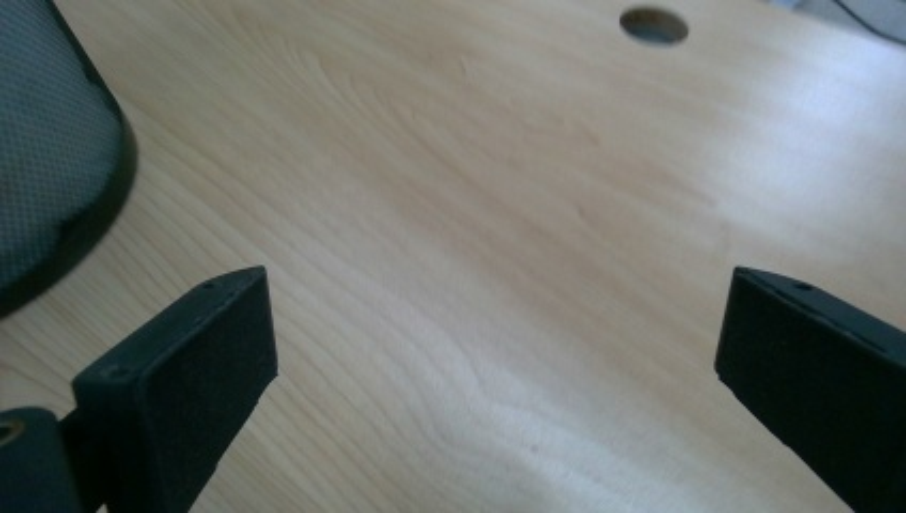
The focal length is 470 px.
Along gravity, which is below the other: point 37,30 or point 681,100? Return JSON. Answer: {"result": "point 681,100"}
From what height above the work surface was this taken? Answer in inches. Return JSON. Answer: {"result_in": 7.8}
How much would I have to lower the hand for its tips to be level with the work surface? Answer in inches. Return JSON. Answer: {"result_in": 3.9}
